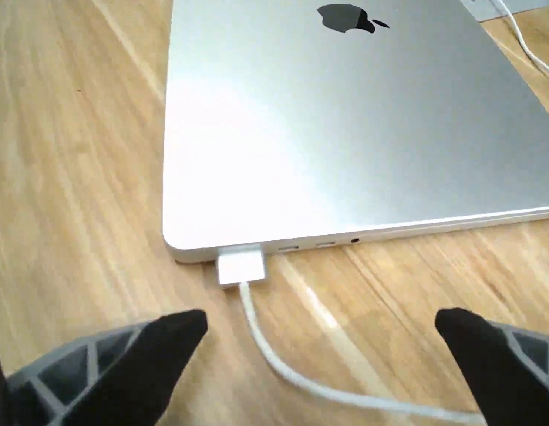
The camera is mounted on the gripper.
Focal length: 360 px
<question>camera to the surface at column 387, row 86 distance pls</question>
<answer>0.190 meters</answer>
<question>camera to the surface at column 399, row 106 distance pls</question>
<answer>0.181 meters</answer>
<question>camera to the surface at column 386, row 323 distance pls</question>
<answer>0.137 meters</answer>
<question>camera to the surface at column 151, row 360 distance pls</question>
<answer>0.086 meters</answer>
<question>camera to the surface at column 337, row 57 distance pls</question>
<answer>0.200 meters</answer>
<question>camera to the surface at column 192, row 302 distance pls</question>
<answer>0.138 meters</answer>
